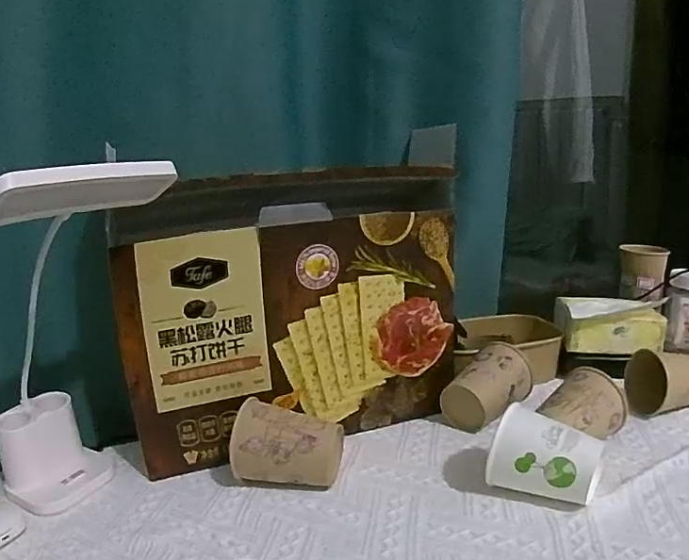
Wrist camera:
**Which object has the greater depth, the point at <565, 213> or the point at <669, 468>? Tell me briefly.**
The point at <565, 213> is deeper.

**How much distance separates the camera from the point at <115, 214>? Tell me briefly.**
About 46.8 cm.

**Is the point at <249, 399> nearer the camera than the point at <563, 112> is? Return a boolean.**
True

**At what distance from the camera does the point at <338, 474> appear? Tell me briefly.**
Approximately 49.7 cm.

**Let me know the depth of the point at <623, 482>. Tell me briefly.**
It's about 43.0 cm away.

